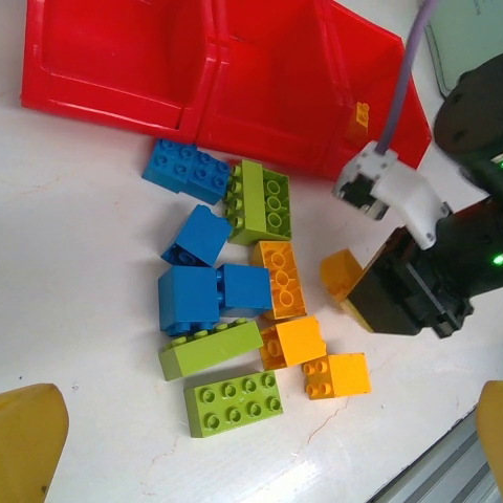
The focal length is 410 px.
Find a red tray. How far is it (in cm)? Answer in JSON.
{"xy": [122, 63], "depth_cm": 34.6}
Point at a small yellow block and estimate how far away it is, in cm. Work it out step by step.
Location: (333, 376)
Edge pixels: (306, 379), (366, 372)
Span in the image = √((366 - 306)² + (379 - 372)²) = 60 px
Physical span ≈ 4.8 cm
Depth = focal length × physical span / span in the image = 410 × 4.8 / 60 = 32.8 cm
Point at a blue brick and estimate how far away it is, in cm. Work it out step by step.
Location: (203, 235)
Edge pixels: (181, 229), (217, 254)
Span in the image = √((217 - 181)² + (254 - 229)²) = 44 px
Physical span ≈ 3.1 cm
Depth = focal length × physical span / span in the image = 410 × 3.1 / 44 = 28.9 cm
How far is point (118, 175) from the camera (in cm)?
31.1
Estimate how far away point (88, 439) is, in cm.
24.2
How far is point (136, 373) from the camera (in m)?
0.268
